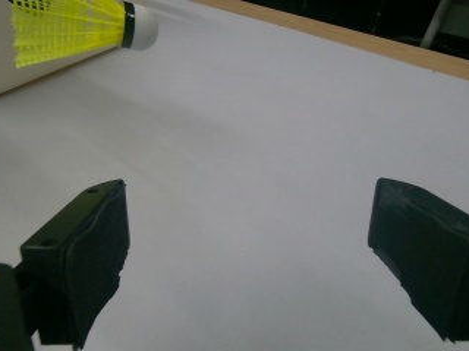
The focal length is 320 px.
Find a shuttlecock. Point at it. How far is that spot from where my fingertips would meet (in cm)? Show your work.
Where the fingertips would meet: pixel (247, 193), depth: about 11.2 cm
Shuttlecock: pixel (63, 28), depth: about 17.2 cm
Ahead = object depth - fingertip depth = 17.2 - 11.2 = 6.0 cm
Right of the fingertips: about -9.5 cm
Down from the fingertips: about -8.6 cm
Total distance = sqrt(ahead^2 + right^2 + down^2) = sqrt(6.0^2 + (-9.5)^2 + (-8.6)^2) = 14.1 cm
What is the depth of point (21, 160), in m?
0.257
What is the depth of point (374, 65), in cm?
35.8
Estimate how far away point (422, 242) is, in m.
0.077
